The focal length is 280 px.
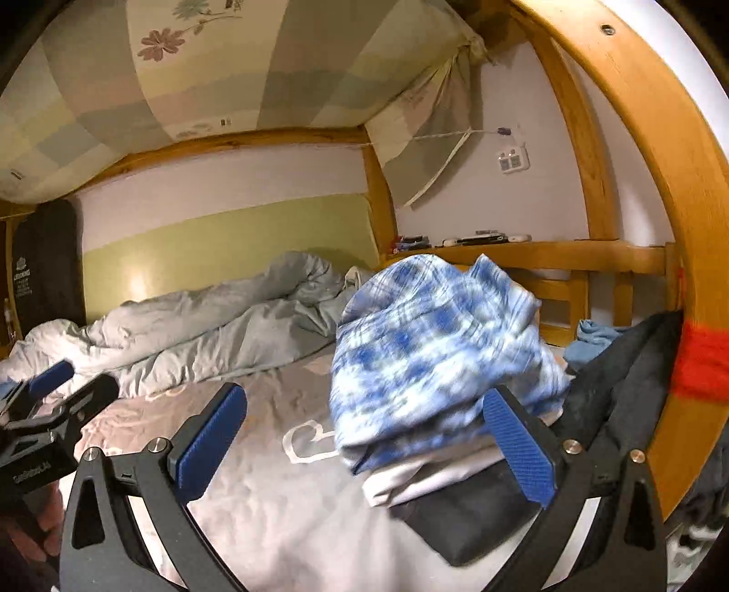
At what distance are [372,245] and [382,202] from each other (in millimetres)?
225

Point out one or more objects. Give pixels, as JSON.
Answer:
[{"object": "blue plaid shirt", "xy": [438, 355]}, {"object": "dark garment", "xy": [629, 378]}]

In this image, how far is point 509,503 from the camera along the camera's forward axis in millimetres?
173

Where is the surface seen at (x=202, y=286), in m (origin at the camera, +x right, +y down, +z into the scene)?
(-0.681, -0.077, 1.049)

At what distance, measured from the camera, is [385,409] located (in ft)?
0.69

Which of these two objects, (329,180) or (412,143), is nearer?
(412,143)

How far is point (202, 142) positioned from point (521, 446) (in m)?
1.36

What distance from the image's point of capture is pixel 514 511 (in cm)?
16.5

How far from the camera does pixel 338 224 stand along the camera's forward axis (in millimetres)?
1292

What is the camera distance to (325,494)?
300 millimetres

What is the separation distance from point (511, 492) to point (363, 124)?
1.45 metres

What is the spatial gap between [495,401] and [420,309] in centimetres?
18.1

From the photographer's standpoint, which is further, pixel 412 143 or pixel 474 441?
pixel 412 143

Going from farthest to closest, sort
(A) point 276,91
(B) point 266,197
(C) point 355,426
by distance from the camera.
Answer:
(B) point 266,197 → (A) point 276,91 → (C) point 355,426

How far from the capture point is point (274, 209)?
1157mm

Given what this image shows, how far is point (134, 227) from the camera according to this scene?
88.6 centimetres

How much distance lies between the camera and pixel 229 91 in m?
0.57

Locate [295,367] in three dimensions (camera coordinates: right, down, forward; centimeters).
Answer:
(-19.1, 17.9, 76.6)
